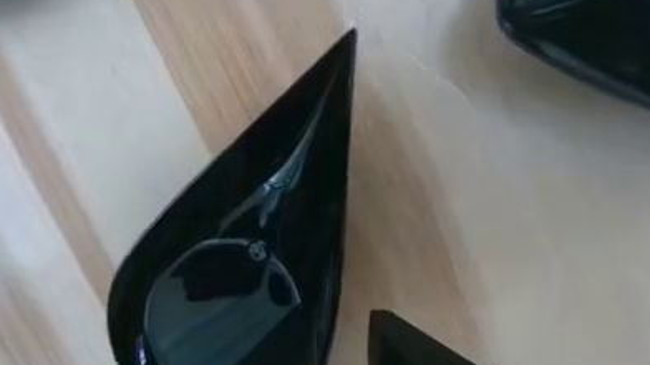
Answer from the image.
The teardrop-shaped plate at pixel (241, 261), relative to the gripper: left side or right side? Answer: Should be left.
